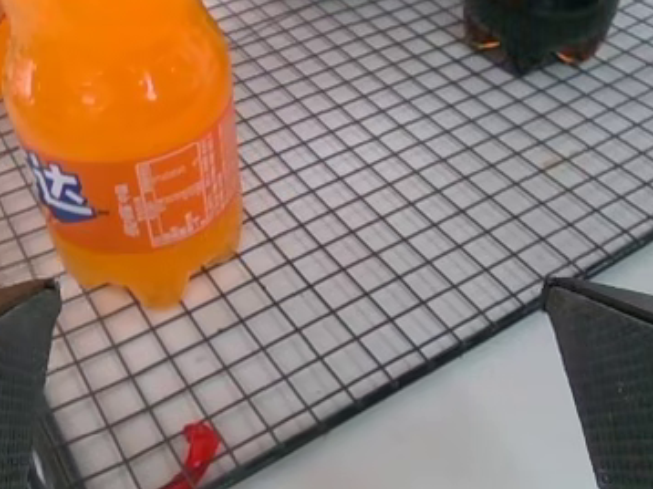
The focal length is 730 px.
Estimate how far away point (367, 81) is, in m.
0.308
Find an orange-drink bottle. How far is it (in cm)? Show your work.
Pixel: (115, 64)
Opposite edges: (5, 60), (220, 32)
Span in the image = √((220 - 5)² + (60 - 32)²) = 217 px
True span ≈ 5.6 cm
Distance = focal length × true span / span in the image = 730 × 5.6 / 217 = 18.8 cm
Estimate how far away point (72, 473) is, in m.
0.194
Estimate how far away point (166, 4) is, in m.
0.170
